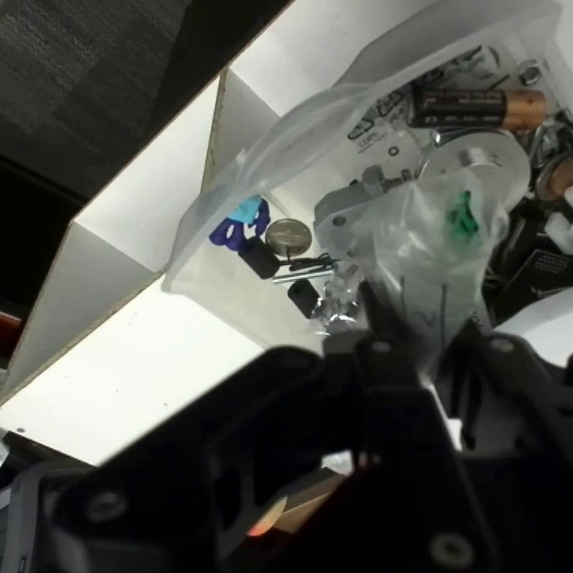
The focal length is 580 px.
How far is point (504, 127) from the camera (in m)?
0.214
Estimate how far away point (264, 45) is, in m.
0.616
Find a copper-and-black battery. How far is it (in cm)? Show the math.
Pixel: (446, 108)
Opposite edges: (412, 109), (547, 110)
Apparent size = sqrt((547 - 412)**2 + (110 - 109)**2) = 135 px
Physical size ~ 4.8 cm
Depth = focal length * physical size / apparent size = 580 * 4.8 / 135 = 20.6 cm
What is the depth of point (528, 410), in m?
0.097
